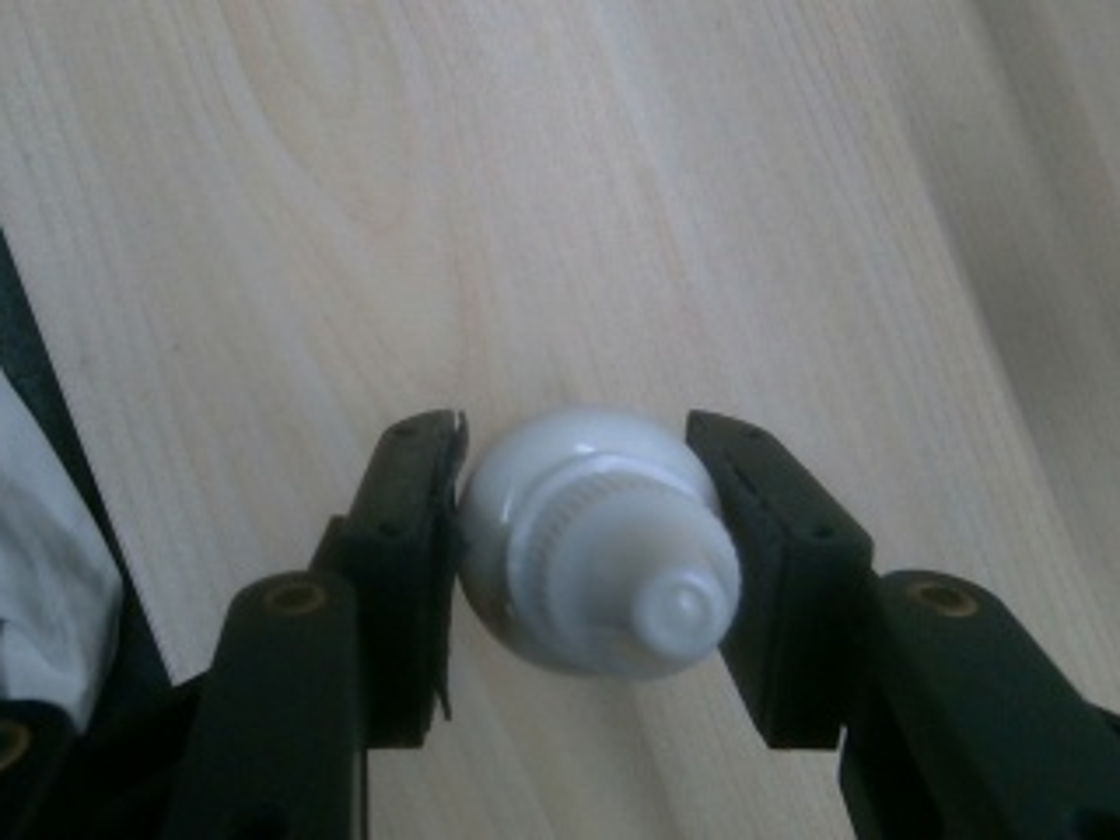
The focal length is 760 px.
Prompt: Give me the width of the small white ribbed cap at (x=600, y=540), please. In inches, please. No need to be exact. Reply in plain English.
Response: The breadth of the small white ribbed cap at (x=600, y=540) is about 1in.

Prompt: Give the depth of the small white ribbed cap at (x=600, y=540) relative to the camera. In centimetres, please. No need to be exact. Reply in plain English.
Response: In camera coordinates, the small white ribbed cap at (x=600, y=540) has a depth of 7cm.

